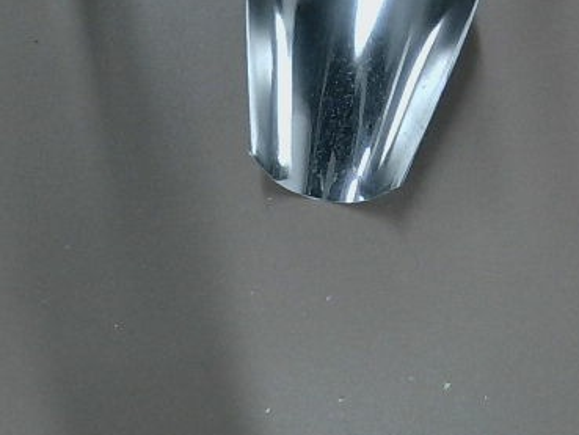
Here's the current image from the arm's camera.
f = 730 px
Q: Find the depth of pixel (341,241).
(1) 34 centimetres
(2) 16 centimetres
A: 1
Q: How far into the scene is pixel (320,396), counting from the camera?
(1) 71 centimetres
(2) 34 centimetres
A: 2
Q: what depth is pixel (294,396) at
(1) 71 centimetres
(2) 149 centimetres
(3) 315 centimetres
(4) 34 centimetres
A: 4
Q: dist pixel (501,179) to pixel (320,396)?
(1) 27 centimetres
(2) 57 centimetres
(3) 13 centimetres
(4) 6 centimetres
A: 3
